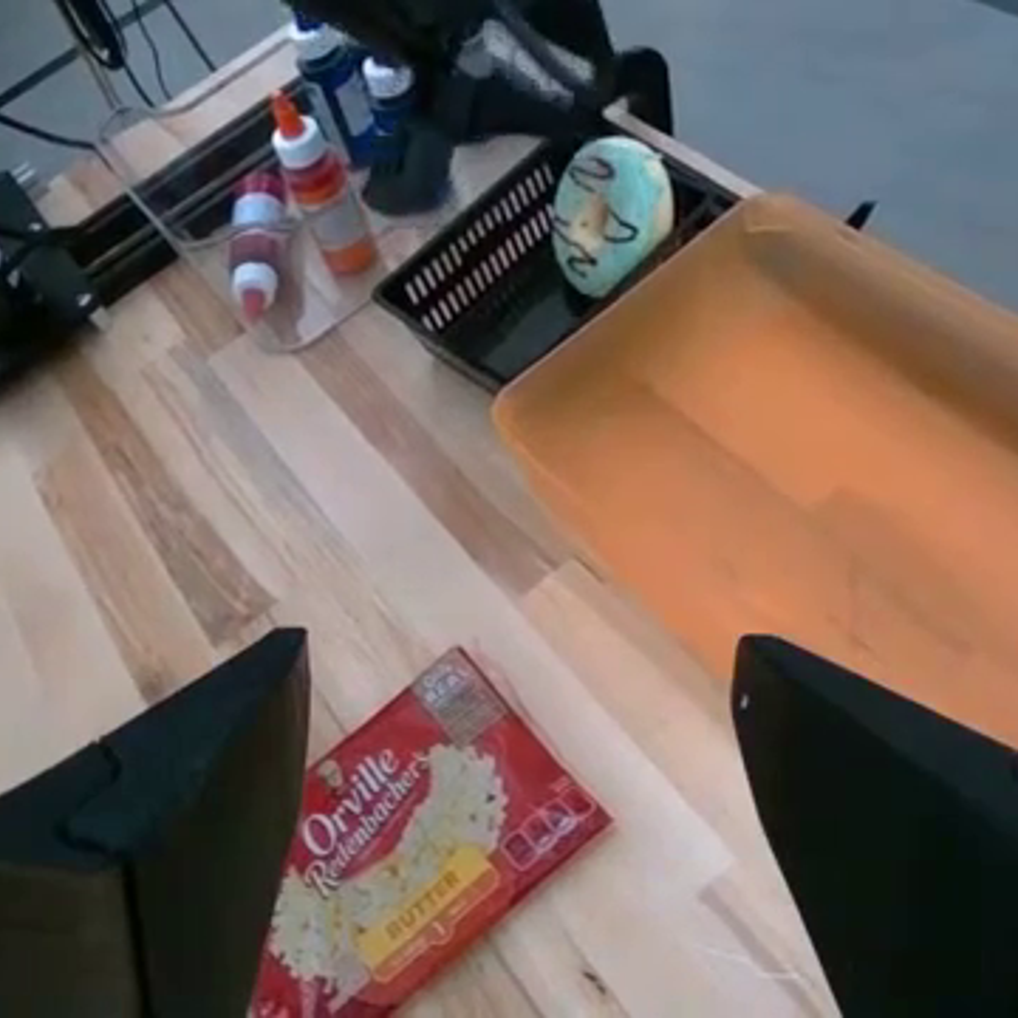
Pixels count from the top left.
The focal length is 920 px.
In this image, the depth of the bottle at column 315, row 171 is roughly 52 centimetres.
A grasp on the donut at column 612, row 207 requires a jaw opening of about 7 centimetres.
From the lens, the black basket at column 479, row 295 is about 54 centimetres away.
